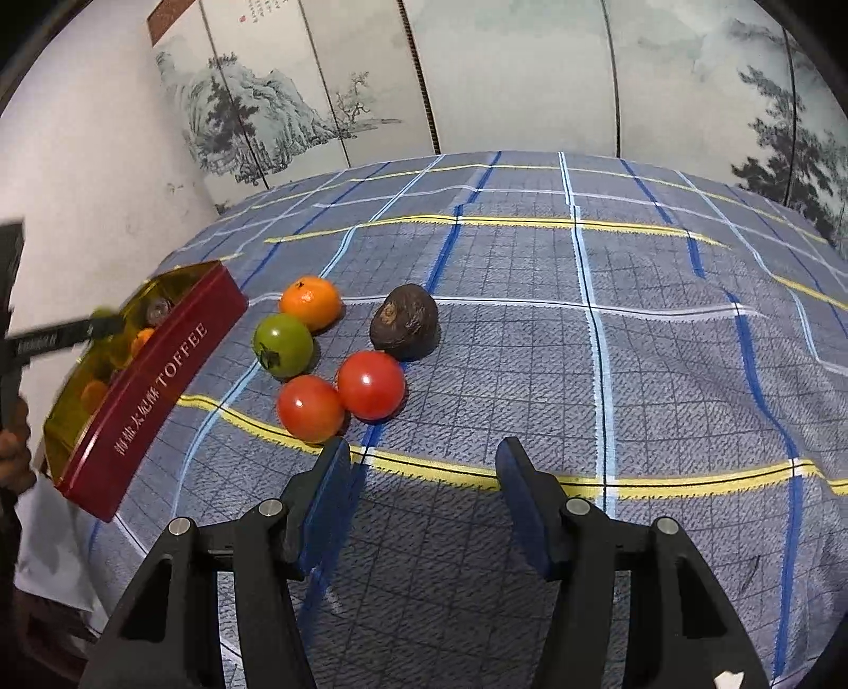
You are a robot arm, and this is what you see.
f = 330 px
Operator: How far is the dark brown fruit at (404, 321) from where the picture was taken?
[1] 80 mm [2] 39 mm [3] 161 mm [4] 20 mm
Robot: 3
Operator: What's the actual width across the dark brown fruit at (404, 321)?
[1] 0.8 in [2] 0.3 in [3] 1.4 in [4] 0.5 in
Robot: 3
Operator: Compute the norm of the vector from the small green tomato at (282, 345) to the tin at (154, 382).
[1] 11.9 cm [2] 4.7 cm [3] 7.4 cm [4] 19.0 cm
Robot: 1
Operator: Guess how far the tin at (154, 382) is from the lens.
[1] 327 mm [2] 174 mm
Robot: 2
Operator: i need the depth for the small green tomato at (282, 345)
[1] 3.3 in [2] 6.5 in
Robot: 2
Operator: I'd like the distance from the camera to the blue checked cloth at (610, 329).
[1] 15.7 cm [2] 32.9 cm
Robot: 1
